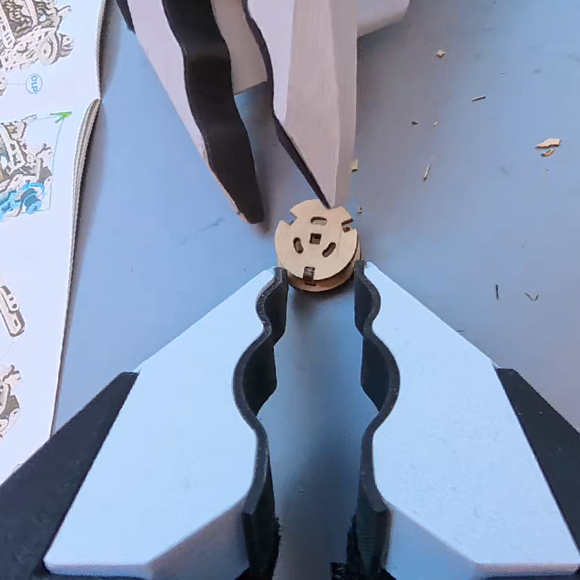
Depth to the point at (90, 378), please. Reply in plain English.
The camera depth at the point at (90, 378) is 17.3 cm.
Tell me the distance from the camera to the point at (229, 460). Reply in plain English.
Looking through the camera, the point at (229, 460) is about 7.7 cm away.
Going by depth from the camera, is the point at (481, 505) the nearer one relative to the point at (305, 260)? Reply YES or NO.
YES
